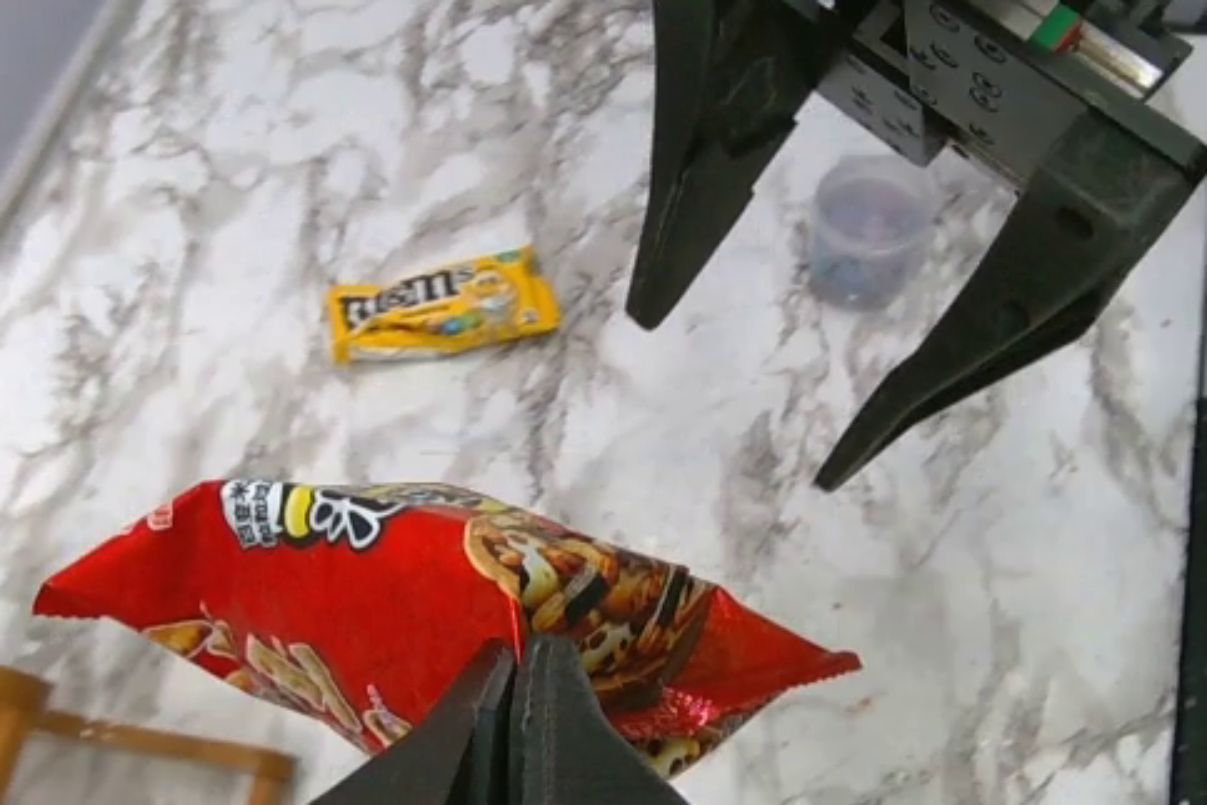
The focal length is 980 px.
the red snack packet seen at (386, 601) / the yellow packet seen at (441, 306) distance:
40.7 centimeters
the yellow packet seen at (441, 306) grasp width:
4.9 centimeters
the red snack packet seen at (386, 601) depth estimate:
15.7 centimeters
est. length of the yellow packet seen at (441, 306):
12.8 centimeters
